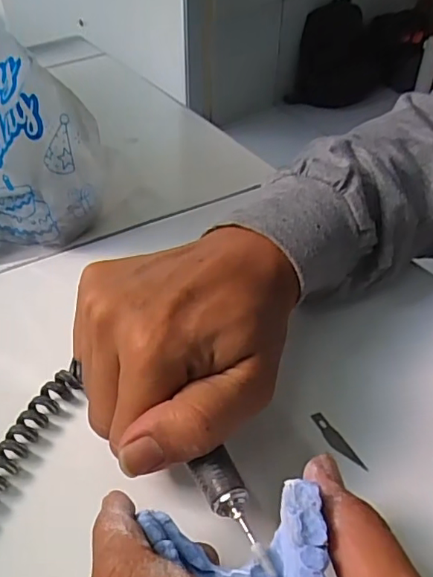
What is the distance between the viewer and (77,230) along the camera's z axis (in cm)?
39.3

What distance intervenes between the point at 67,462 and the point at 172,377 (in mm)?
87

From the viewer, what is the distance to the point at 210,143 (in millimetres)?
530

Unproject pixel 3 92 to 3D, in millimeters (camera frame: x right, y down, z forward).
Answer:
(-125, -113, 305)

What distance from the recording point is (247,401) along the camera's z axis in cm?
22.4

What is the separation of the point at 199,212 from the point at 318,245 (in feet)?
0.57

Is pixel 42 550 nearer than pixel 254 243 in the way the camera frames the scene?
Yes

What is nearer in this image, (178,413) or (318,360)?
(178,413)

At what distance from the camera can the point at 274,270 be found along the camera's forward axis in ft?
0.87

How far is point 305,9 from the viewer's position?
207.7 centimetres

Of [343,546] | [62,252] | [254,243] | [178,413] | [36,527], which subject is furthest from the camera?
[62,252]

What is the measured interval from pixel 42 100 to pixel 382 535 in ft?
0.99

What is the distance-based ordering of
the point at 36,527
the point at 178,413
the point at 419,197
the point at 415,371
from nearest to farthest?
the point at 178,413 → the point at 36,527 → the point at 415,371 → the point at 419,197

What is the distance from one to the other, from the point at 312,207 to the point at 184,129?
296 millimetres

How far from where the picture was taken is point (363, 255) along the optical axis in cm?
32.3

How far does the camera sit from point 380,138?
363 millimetres

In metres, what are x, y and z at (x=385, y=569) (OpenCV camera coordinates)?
(0.053, 0.091, 0.177)

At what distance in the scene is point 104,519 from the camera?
0.17 m

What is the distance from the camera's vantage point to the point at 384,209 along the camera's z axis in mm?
319

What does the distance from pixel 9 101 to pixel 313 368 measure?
0.782 feet

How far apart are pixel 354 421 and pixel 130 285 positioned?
13.5 centimetres

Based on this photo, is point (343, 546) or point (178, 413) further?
point (178, 413)

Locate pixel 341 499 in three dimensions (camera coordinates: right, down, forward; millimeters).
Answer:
(43, 76, 198)
